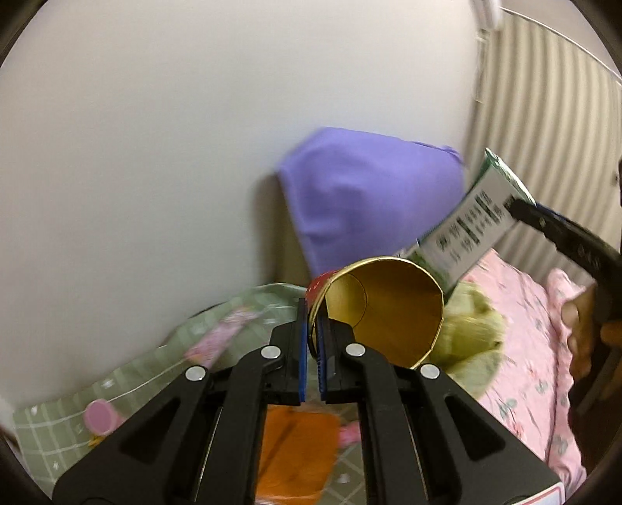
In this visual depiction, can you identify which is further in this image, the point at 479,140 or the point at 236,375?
the point at 479,140

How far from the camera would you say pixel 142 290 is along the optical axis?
0.25m

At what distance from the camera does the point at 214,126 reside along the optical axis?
22.7cm

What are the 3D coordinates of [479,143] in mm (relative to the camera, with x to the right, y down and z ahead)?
(1383, -855, 1427)

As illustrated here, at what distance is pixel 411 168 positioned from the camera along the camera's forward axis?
459 millimetres

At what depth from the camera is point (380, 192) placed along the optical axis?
368 mm

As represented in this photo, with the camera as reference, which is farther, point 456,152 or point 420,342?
point 456,152

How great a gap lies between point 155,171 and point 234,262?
184 millimetres

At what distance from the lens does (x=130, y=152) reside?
0.562 ft

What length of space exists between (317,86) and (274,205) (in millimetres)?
196

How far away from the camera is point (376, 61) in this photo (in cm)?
35.2

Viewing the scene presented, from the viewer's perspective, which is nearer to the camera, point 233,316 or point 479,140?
point 233,316

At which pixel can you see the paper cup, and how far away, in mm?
[383, 307], 143 mm

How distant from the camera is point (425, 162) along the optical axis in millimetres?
548

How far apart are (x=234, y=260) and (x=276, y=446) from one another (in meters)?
0.26

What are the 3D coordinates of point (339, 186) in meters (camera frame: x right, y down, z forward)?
(0.047, -0.091, 0.337)

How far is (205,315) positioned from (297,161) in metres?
0.24

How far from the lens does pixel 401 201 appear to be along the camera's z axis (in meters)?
0.40
